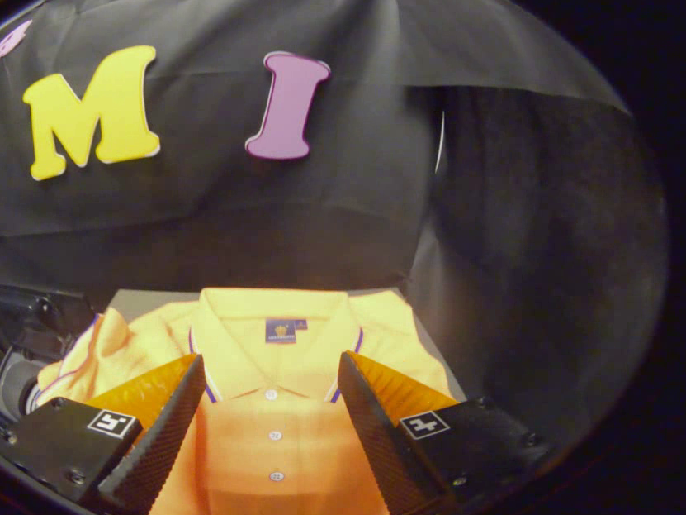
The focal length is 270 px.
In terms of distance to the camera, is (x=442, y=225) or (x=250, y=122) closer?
(x=250, y=122)

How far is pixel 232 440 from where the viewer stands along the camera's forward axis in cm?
12.2

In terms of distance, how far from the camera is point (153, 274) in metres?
0.55

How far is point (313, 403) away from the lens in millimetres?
161

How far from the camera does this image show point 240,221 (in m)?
0.57

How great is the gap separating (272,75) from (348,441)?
0.63m

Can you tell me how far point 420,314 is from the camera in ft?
2.23

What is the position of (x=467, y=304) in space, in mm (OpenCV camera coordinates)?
(290, 119, 548)

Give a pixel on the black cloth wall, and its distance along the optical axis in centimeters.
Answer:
(205,200), 50.6 centimeters

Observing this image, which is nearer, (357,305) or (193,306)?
(193,306)

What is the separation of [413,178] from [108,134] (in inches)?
26.84

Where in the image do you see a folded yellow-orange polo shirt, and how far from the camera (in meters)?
(271, 341), 0.204 meters

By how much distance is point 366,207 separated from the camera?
1.990 ft

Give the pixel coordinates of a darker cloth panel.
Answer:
(534, 267)

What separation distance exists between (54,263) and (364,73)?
3.194 feet

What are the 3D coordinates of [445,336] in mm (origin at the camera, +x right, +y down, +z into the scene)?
(271, 225, 613)

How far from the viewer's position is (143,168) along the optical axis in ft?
1.32

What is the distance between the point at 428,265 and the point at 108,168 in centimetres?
78.7

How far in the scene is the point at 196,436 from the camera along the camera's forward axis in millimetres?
117
